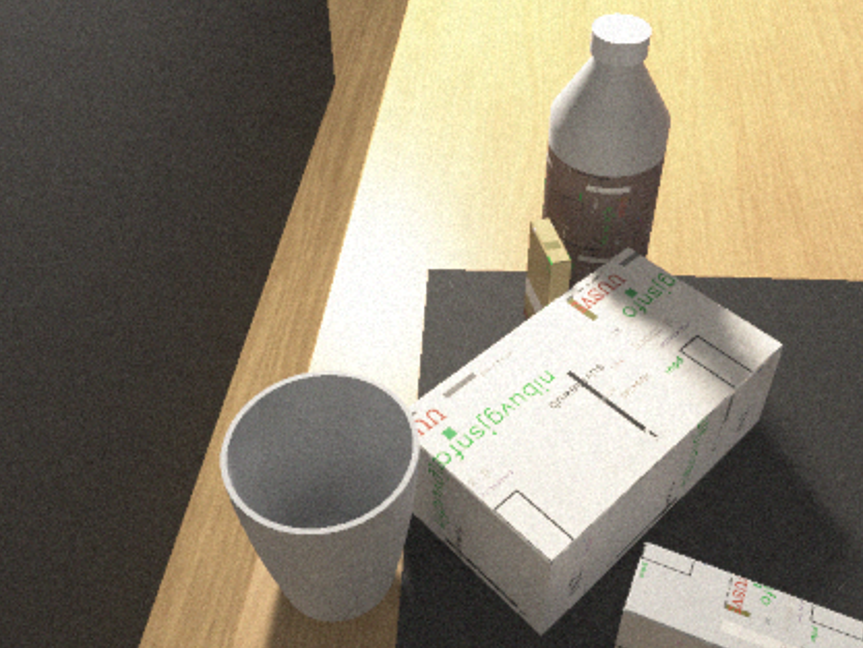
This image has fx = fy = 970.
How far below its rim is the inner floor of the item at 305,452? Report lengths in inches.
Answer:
3.5 inches
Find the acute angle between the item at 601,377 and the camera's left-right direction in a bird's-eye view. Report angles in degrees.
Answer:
42°
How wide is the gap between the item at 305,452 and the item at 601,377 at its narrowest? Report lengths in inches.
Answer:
0.3 inches
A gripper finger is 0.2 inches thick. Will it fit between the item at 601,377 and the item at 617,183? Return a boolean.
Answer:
true
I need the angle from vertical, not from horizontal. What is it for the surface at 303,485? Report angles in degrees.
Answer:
10°
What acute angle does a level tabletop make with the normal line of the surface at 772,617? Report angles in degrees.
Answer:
90°
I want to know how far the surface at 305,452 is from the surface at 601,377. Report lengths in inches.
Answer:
5.6 inches
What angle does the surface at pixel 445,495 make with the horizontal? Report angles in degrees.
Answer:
90°
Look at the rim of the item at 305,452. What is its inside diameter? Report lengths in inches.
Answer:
3.0 inches
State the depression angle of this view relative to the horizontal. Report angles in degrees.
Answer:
47°
